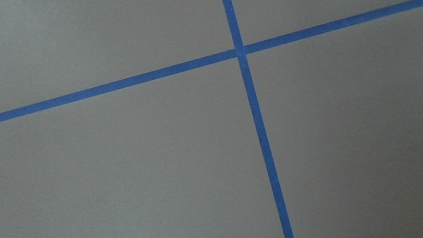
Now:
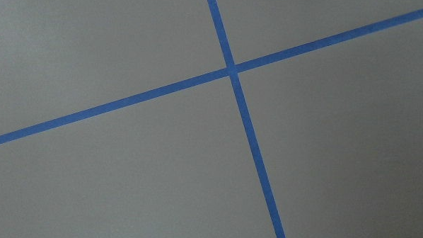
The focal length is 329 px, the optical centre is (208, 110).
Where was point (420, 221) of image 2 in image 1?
out of view
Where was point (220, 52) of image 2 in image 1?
[228, 32]
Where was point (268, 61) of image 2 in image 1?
[278, 43]
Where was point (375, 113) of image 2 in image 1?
[386, 100]
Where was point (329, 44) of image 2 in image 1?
[341, 26]
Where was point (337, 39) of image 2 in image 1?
[350, 22]
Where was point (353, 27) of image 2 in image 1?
[367, 9]
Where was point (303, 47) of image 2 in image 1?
[314, 29]
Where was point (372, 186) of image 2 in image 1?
[381, 175]
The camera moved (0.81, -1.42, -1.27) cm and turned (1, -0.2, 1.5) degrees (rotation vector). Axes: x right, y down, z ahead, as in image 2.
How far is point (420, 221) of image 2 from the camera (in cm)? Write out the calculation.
Same point in image 1: out of view, so can't triangulate
Depth: about 37.7 cm
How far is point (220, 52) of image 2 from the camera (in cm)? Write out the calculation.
Same point in image 1: (228, 32)
Lens distortion: small
Corrected for the turn = (228, 32) rotated by (-1, 0.2, -1.5) degrees = (227, 38)
Disparity in y = 38 - 52 = -14 px
Pixels from centre = 38 - 110 = -72 px
Depth = (focal length * move down - pixels from centre * move ahead) / disparity = (329 * (-1.42) - (-72) * (-1.27)) / (-14) = (-467.18 - 91.44) / (-14) = -558.62 / (-14) = 39.9 cm
